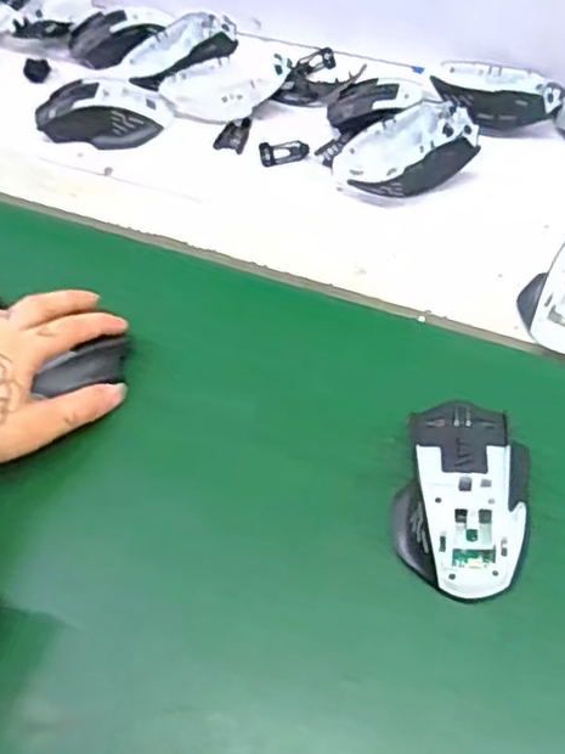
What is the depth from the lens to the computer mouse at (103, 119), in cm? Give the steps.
Edges: (38, 106), (168, 125)
Actual size across the line of sight ≈ 11.7 cm
Size in pixels = √((168 − 38)² + (125 − 106)²) = 131 px
Focal length ≈ 750 px
Distance from the camera = focal length × actual size / size in pixels = 750 × 11.7 / 131 = 67.0 cm
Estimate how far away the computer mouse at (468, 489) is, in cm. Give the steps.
Edges: (459, 400), (459, 600)
Actual size across the line of sight ≈ 11.3 cm
Size in pixels = 600 − 400 = 200 px
Distance from the camera = focal length × actual size / size in pixels = 750 × 11.3 / 200 = 42.4 cm
